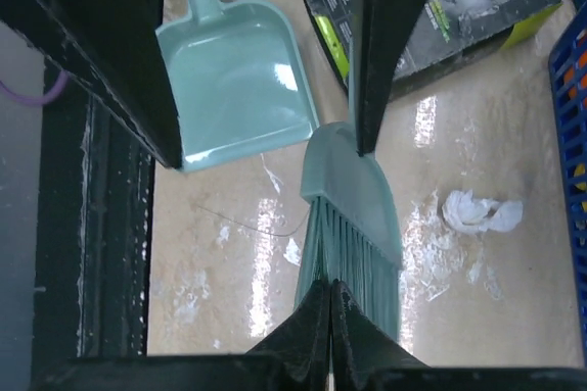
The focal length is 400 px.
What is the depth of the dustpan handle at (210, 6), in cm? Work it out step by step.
Actual span ≈ 3.2 cm
Edge pixels: (188, 6), (224, 6)
Span in the image = 224 - 188 = 36 px
Distance from the camera = focal length * actual span / span in the image = 400 * 3.2 / 36 = 35.6 cm
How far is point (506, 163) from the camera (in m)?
0.364
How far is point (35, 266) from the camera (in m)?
0.395
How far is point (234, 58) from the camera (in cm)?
37.7
